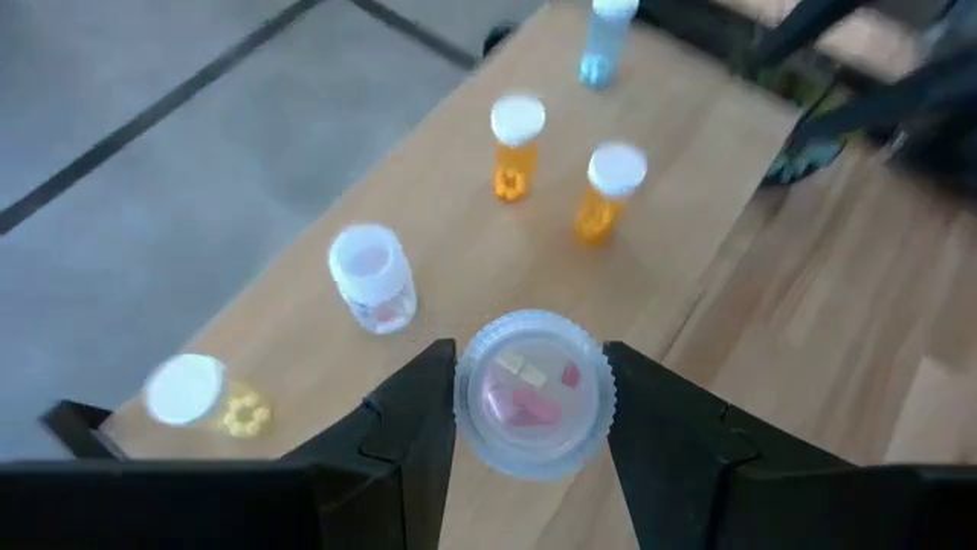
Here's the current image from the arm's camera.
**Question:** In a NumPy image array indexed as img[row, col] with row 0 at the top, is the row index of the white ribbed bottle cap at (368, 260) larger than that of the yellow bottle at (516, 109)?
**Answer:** yes

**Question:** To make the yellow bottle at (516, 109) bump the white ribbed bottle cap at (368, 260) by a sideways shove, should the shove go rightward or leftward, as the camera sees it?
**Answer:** leftward

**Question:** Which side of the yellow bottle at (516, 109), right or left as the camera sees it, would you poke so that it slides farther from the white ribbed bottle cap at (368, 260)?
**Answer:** left

